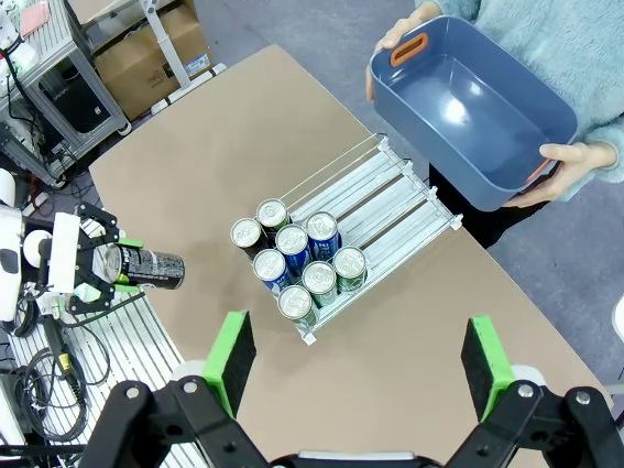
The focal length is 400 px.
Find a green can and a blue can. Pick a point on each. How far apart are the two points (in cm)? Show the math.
Green can: pixel (348, 261), depth ≈ 60.6 cm
Blue can: pixel (321, 225), depth ≈ 63.2 cm
Offset in the image plane ≈ 7.0 cm
Depth offset = 63.2 - 60.6 = 2.6 cm
Distance = √(offset in the image plane² + depth offset²) = √(7.0² + 2.6²) = 7.5 cm
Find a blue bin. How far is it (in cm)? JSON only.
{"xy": [466, 104], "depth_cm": 62.7}
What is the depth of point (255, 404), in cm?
64.7
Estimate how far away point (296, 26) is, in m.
2.21
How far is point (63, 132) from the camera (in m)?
1.56
